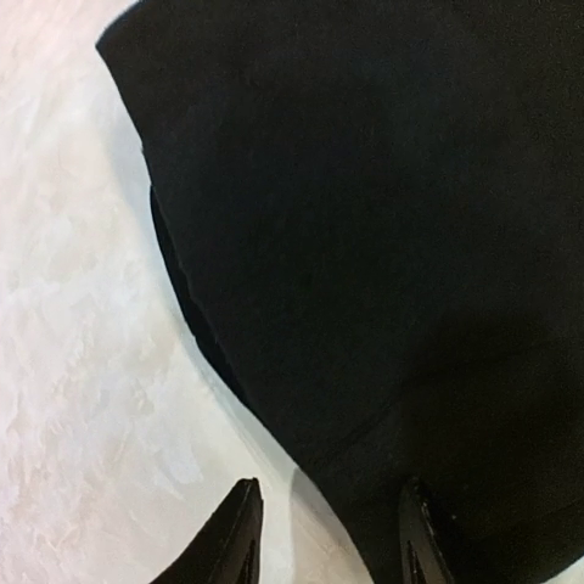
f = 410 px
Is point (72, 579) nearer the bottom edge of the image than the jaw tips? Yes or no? yes
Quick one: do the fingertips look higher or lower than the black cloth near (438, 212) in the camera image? lower
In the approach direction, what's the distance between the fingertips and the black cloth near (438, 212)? 1.9 in
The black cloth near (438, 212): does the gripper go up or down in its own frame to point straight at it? up
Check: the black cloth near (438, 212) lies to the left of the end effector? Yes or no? no
